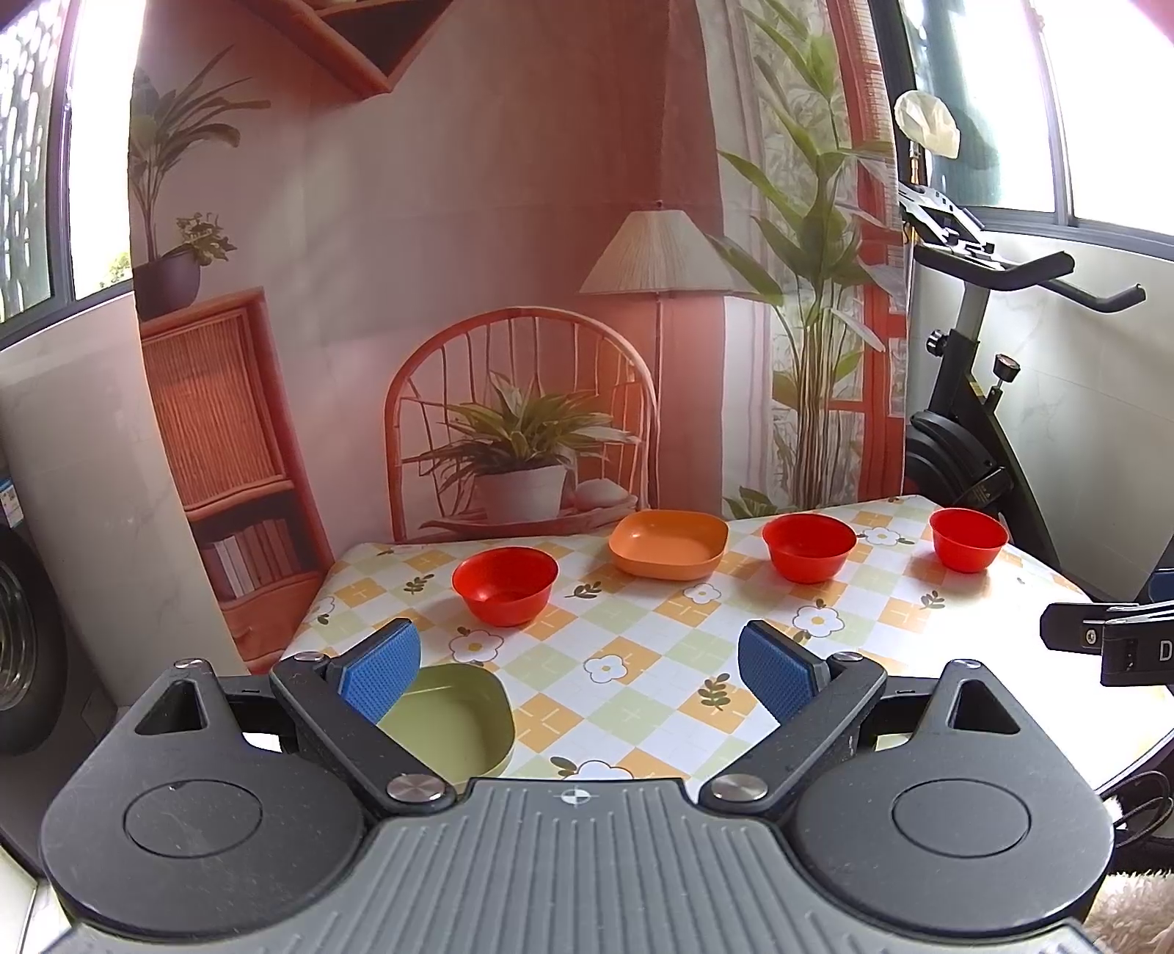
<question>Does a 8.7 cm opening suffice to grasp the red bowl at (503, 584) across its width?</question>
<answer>No</answer>
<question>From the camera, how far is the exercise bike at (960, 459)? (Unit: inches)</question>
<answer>35</answer>
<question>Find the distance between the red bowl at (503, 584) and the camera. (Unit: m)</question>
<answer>0.65</answer>
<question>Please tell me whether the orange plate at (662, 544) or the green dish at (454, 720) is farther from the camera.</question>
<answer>orange plate</answer>
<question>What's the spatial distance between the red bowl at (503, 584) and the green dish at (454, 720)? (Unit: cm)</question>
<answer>21</answer>
